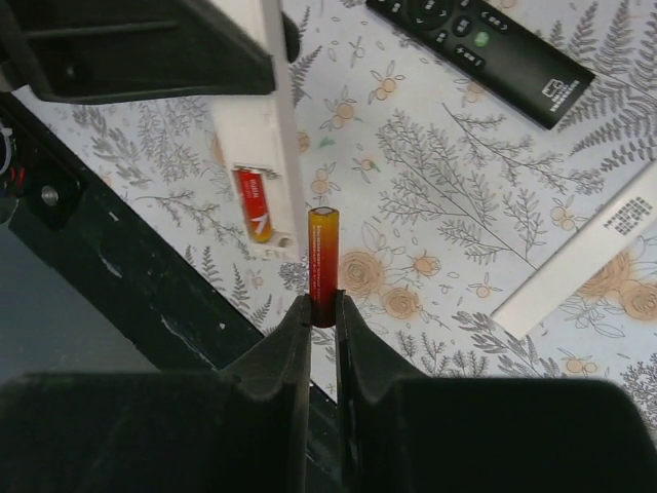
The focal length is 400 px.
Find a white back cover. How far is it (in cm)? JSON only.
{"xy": [585, 257], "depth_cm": 28.0}
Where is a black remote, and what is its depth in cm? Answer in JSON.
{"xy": [482, 46], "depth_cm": 25.5}
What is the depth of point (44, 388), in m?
0.033
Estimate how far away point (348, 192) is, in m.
0.317
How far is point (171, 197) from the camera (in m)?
0.362
